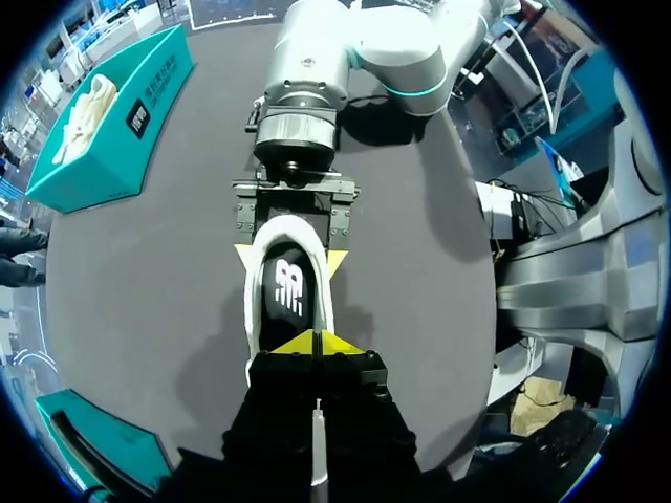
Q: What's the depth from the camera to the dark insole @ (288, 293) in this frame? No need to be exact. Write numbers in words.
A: twenty-three centimetres
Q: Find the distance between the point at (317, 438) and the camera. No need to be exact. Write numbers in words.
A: twenty-three centimetres
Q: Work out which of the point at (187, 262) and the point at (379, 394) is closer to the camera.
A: the point at (379, 394)
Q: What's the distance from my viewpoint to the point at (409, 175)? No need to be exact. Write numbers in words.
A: thirty-three centimetres
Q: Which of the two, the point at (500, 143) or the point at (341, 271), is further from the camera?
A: the point at (500, 143)
